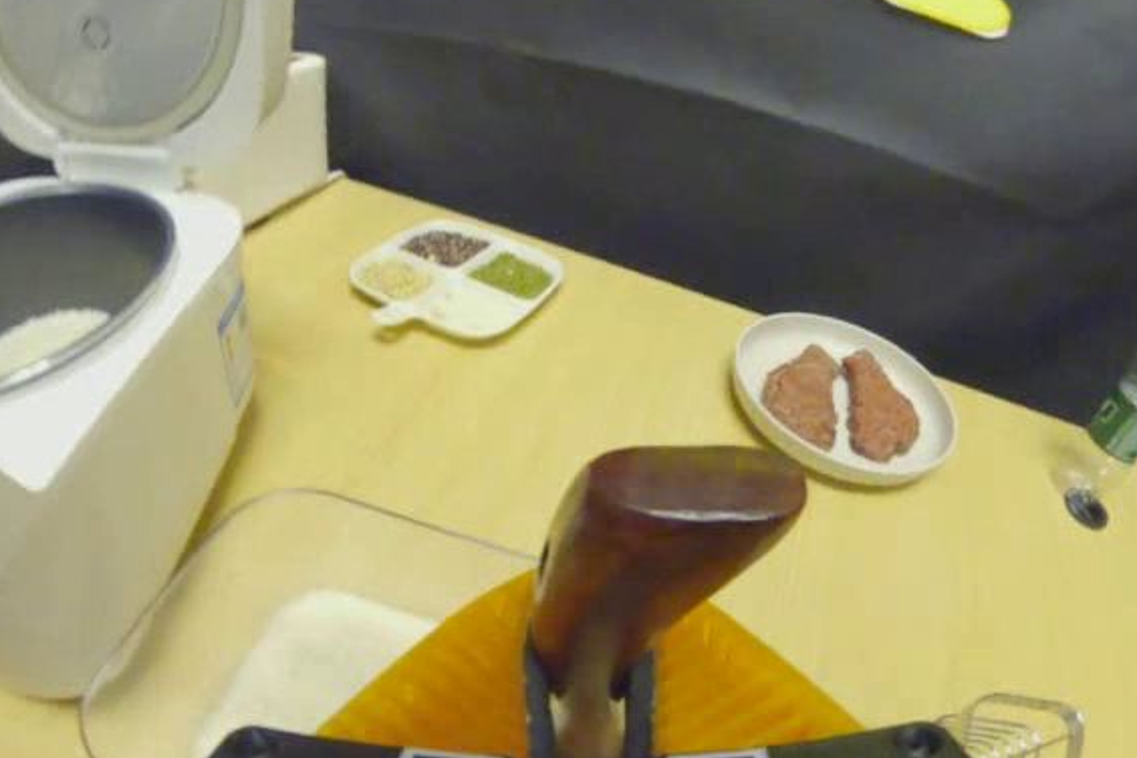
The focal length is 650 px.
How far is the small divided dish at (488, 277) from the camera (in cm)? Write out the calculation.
Physical size ~ 17.8 cm
Edges: (355, 260), (550, 296)
Size in the image = sqrt((550 - 355)**2 + (296 - 260)**2) = 198 px
Depth = focal length * physical size / size in the image = 650 * 17.8 / 198 = 58.4 cm
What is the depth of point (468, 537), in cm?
33.9
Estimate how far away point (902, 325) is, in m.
0.680
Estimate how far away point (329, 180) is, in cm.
71.2
